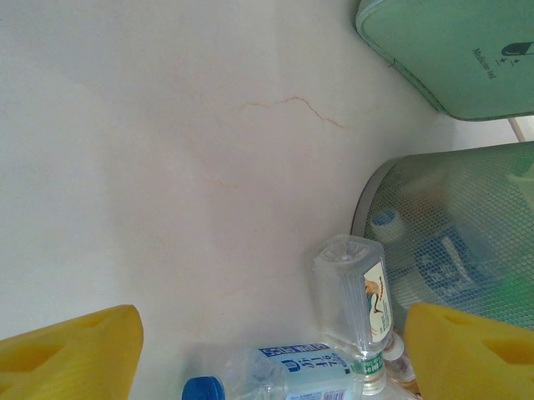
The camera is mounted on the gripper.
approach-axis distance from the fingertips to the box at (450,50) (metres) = 0.289
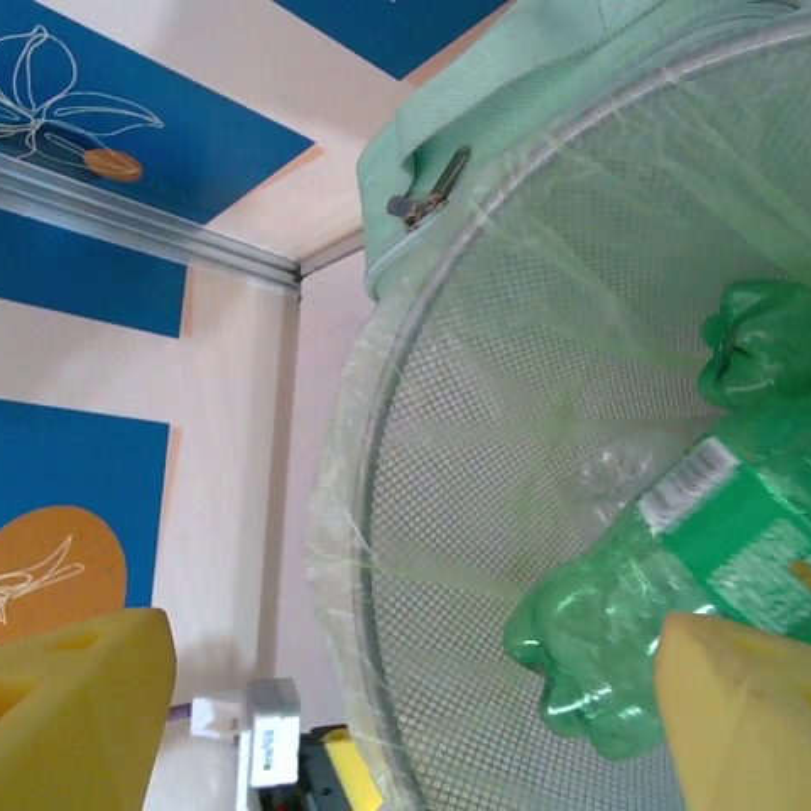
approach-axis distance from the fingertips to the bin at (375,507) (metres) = 0.146
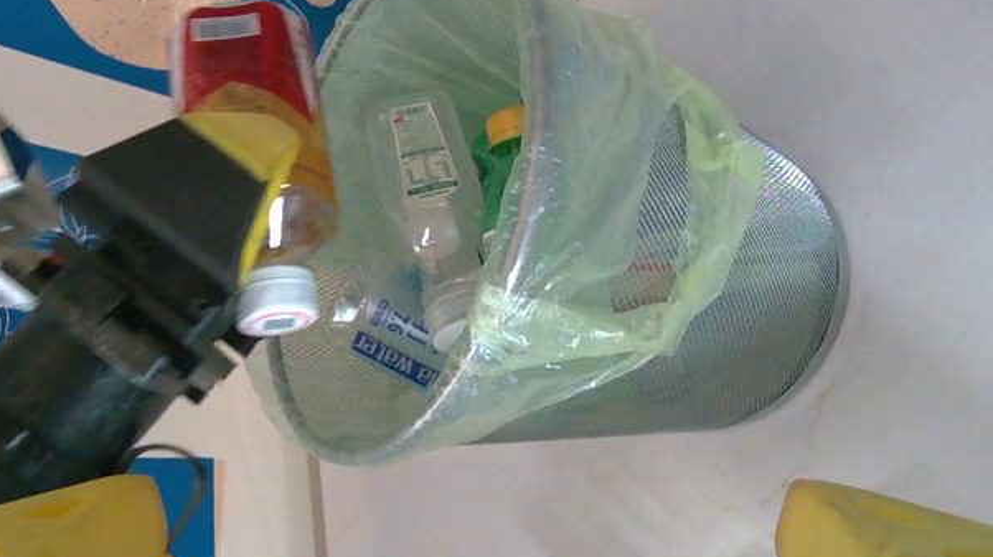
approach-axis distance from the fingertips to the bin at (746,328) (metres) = 0.224
